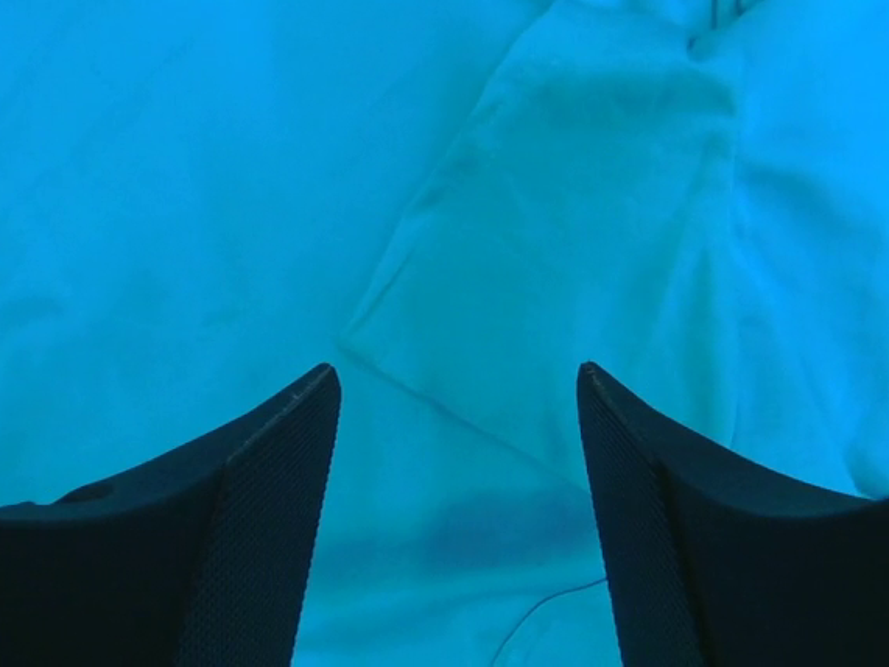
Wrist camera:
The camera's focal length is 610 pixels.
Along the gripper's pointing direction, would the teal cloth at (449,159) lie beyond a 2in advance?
yes
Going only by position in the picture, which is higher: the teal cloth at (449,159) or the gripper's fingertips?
the teal cloth at (449,159)
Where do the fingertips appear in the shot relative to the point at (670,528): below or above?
above
